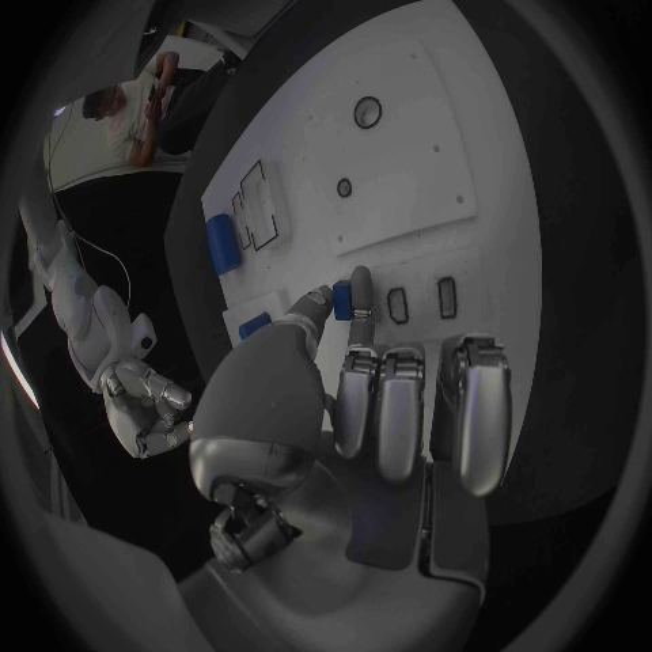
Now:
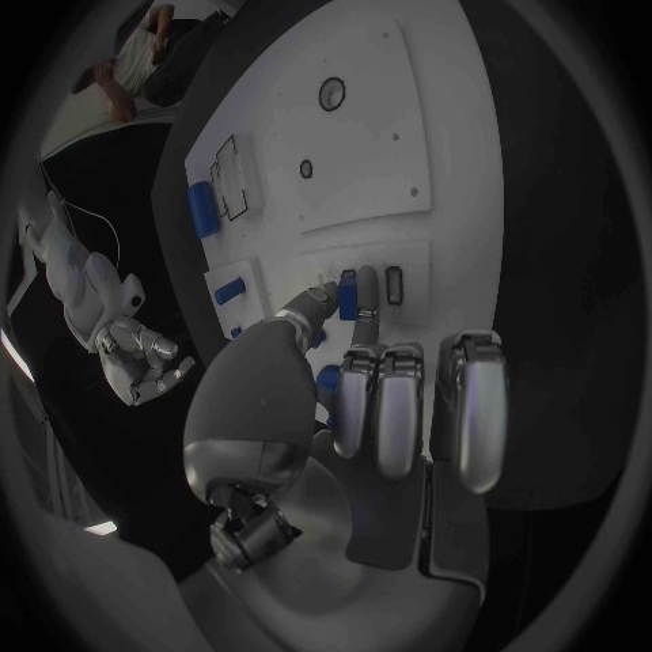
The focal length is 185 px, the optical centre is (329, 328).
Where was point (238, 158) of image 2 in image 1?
[266, 183]
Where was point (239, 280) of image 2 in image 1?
[265, 315]
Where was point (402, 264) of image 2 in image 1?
[454, 274]
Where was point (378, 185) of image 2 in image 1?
[423, 196]
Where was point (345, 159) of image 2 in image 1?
[387, 174]
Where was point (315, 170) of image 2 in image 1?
[354, 188]
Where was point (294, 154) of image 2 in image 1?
[329, 174]
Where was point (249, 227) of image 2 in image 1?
[276, 258]
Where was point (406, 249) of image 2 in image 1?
[457, 258]
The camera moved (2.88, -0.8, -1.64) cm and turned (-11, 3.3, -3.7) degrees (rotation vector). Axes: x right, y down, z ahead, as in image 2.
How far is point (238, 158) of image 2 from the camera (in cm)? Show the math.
Match in image 1: (266, 183)
Lens distortion: too large to triangulate
Estimated depth ≈ 13.9 cm
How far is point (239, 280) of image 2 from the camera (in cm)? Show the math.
Match in image 1: (265, 315)
Lens distortion: too large to triangulate
Estimated depth ≈ 21.4 cm
